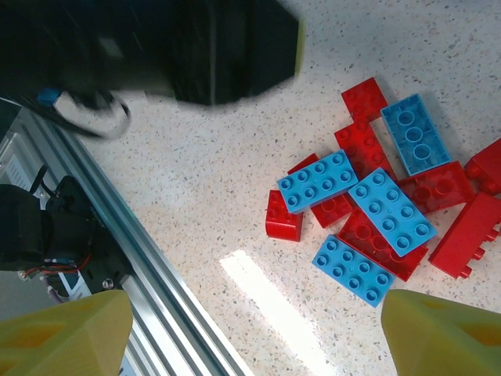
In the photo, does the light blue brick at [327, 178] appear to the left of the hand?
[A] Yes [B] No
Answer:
B
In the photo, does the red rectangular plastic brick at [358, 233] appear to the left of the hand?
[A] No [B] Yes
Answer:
A
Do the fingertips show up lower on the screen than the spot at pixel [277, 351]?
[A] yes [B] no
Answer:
B
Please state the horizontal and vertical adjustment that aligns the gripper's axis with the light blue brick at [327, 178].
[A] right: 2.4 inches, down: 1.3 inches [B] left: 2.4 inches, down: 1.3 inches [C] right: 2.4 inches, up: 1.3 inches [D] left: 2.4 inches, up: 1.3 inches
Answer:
A
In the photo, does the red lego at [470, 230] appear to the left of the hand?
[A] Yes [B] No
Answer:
B
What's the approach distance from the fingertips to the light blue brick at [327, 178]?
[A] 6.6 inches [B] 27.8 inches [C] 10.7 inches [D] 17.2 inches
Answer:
A
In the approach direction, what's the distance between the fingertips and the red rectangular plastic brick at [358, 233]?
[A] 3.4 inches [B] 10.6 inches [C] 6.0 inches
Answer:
C
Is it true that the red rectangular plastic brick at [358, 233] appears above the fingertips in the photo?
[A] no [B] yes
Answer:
B
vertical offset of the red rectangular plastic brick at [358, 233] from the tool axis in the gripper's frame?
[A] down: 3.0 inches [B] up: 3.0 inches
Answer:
A
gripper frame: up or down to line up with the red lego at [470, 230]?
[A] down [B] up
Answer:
A
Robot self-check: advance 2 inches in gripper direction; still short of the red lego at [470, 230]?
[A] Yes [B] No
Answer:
A
